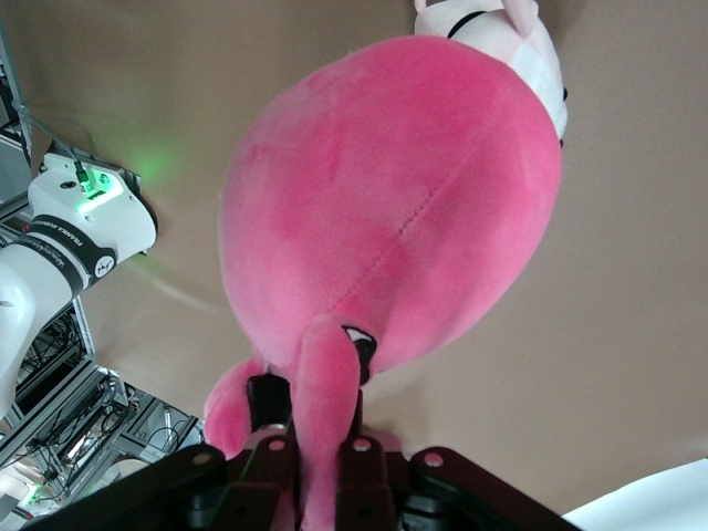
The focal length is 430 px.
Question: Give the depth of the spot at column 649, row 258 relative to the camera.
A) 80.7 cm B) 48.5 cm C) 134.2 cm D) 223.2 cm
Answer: B) 48.5 cm

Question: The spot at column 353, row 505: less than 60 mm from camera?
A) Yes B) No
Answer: B) No

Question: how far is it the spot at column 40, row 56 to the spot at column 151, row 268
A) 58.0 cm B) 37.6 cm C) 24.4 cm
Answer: B) 37.6 cm

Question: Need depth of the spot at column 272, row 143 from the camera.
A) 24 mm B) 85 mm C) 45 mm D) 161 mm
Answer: D) 161 mm

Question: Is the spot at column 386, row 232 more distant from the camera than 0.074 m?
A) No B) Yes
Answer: B) Yes

